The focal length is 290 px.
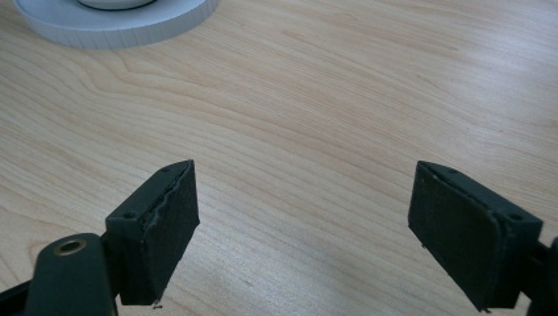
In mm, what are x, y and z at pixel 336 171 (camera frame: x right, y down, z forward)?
(33, 8, 166)

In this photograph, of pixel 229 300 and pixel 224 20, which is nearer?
pixel 229 300

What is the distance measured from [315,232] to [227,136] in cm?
7.9

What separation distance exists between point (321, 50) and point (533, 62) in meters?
0.184

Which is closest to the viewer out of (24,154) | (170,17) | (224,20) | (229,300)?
(229,300)

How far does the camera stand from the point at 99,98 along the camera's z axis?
0.189 m

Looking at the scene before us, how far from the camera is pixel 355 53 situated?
0.237 metres

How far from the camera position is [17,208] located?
0.141m

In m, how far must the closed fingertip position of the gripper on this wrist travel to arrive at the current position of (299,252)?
0.046

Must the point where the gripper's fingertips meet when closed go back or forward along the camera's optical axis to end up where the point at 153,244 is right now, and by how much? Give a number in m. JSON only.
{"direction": "back", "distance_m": 0.046}

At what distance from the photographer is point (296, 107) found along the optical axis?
19.5 cm

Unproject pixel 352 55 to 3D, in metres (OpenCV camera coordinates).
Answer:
(0.060, -0.083, 0.234)

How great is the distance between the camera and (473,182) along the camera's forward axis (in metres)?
0.079

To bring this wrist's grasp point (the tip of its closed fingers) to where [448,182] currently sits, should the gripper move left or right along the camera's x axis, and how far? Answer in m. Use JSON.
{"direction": "right", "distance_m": 0.039}

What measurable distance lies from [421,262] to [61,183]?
0.621ft

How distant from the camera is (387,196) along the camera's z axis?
158 mm

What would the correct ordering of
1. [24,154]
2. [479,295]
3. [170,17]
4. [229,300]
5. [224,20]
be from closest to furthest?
[479,295]
[229,300]
[24,154]
[170,17]
[224,20]

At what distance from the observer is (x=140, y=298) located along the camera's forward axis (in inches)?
2.63

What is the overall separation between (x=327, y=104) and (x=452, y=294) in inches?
5.08

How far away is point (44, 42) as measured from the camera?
220 mm

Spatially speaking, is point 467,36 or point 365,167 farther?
point 467,36

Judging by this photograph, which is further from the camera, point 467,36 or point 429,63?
point 467,36

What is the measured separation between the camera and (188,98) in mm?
194

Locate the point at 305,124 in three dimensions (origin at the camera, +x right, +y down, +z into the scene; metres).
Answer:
(0.018, -0.022, 0.187)

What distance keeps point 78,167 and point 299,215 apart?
12.4 centimetres

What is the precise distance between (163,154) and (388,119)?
0.146m

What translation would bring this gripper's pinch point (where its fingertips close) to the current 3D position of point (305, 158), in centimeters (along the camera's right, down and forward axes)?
(0.7, -0.6, 5.8)
